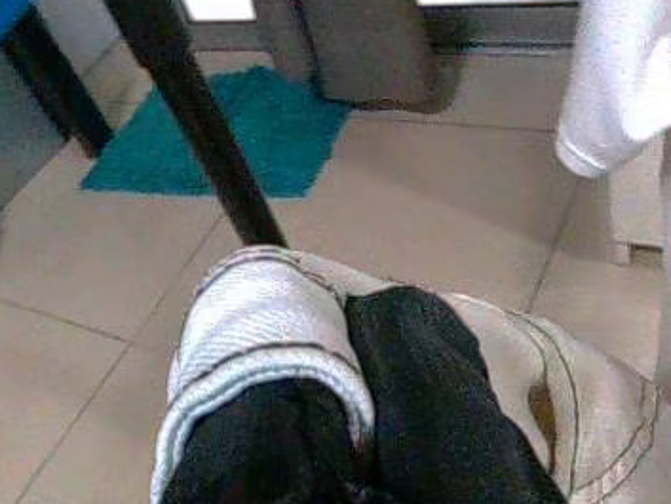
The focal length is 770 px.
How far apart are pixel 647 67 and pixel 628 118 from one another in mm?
27

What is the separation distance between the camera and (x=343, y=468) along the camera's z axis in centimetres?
6.4

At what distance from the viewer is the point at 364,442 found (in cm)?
6.9

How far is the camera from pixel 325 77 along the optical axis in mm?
1220

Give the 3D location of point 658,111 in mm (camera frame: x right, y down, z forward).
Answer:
(145, -64, 358)

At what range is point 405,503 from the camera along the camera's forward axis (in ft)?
0.207

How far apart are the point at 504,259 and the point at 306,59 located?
45.0 centimetres

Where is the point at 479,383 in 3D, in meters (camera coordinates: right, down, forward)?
(0.014, 0.013, 0.076)

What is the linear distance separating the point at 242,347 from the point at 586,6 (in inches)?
12.82

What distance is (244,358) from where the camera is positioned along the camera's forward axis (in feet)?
0.227

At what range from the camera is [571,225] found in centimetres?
101.6

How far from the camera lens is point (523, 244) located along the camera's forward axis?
1019 mm

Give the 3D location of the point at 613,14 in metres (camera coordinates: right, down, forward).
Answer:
(0.119, -0.102, 0.339)

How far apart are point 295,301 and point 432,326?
15mm

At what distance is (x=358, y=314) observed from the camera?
8.5cm

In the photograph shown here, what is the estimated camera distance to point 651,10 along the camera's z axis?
32.9cm
